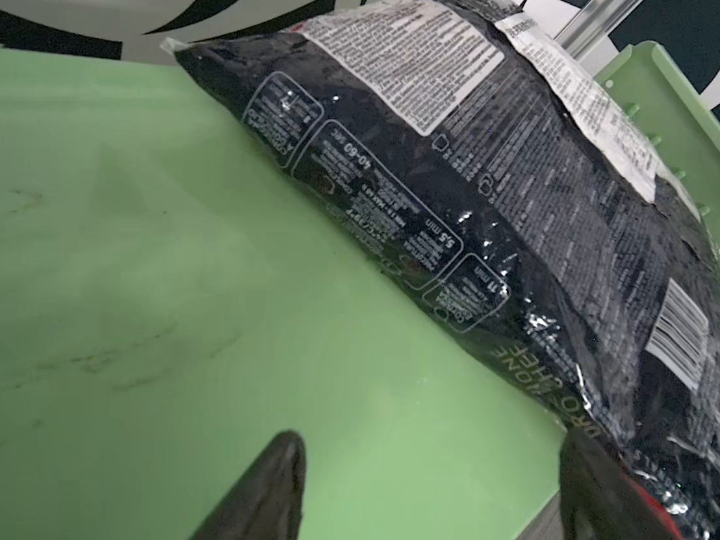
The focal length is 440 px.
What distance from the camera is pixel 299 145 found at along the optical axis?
148 mm

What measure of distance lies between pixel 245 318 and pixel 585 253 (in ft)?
0.41

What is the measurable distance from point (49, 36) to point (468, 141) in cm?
26.7

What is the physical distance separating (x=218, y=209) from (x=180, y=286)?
0.03 meters

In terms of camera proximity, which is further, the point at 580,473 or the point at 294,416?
the point at 294,416

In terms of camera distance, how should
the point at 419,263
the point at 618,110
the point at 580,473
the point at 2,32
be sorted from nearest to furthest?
the point at 580,473, the point at 419,263, the point at 618,110, the point at 2,32

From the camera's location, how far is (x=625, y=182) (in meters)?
0.19

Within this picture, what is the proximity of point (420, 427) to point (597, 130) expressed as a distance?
15.6 cm

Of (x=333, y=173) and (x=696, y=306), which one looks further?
(x=696, y=306)

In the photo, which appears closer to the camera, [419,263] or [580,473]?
[580,473]

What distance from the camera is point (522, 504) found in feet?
0.54

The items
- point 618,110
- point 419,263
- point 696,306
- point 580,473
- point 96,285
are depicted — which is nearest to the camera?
point 580,473

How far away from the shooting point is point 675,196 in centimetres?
21.1

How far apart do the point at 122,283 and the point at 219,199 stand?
39mm

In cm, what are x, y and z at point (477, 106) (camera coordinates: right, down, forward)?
(4.6, -6.0, 15.9)

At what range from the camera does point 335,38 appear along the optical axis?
5.90 inches

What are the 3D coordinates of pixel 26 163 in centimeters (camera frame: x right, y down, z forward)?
(-9.2, -2.9, 13.6)

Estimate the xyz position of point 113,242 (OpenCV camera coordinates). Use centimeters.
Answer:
(-7.0, -0.9, 13.9)

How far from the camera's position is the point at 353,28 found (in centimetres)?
15.4

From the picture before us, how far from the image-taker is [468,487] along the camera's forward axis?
157 millimetres

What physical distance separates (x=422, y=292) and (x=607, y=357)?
0.232 feet

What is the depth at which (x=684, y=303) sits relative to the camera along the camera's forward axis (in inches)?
6.82

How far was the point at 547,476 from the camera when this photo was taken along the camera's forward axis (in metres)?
0.17
